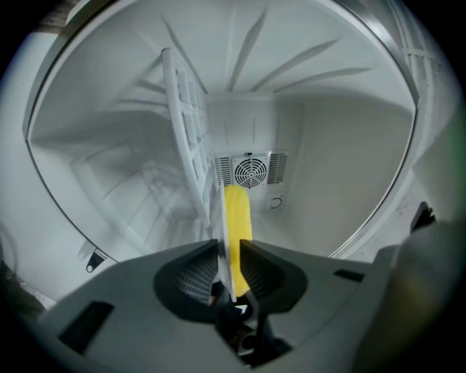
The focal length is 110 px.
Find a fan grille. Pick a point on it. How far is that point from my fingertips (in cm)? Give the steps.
Where the fingertips would meet: at (239, 237), depth ≈ 11.0 cm
Fan grille: at (251, 171), depth ≈ 26.1 cm
Ahead = object depth - fingertip depth = 26.1 - 11.0 = 15.1 cm
Right of the fingertips ≈ 3.8 cm
Down from the fingertips ≈ -9.0 cm
Total distance = √(ahead² + right² + down²) = √(15.1² + 3.8² + (-9.0)²) = 18.0 cm
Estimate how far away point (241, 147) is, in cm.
23.8
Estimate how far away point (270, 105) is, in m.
0.188
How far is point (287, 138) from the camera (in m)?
0.229
